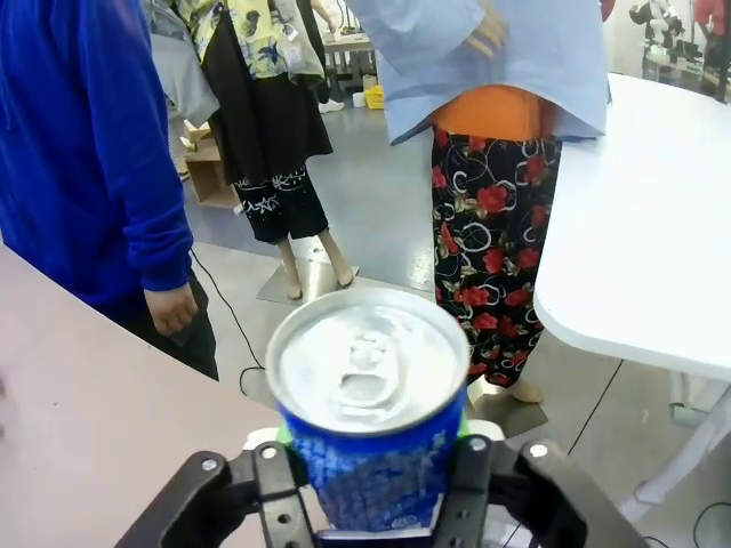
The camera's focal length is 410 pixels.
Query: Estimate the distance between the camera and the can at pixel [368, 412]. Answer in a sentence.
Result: The image puts the can at pixel [368, 412] at a depth of 3.5 in.
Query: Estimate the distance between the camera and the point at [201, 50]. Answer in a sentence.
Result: The image puts the point at [201, 50] at a depth of 42.2 in.
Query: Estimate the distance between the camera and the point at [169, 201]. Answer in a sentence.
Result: The image puts the point at [169, 201] at a depth of 22.3 in.
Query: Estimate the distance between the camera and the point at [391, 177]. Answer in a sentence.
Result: The image puts the point at [391, 177] at a depth of 103.3 in.
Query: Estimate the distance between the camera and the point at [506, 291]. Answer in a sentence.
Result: The image puts the point at [506, 291] at a depth of 29.0 in.
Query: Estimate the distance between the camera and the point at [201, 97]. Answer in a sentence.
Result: The image puts the point at [201, 97] at a depth of 44.7 in.
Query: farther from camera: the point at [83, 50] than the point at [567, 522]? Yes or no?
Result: yes
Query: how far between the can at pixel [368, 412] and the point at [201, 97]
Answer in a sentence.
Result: The actual distance between the can at pixel [368, 412] and the point at [201, 97] is close to 51.9 in.
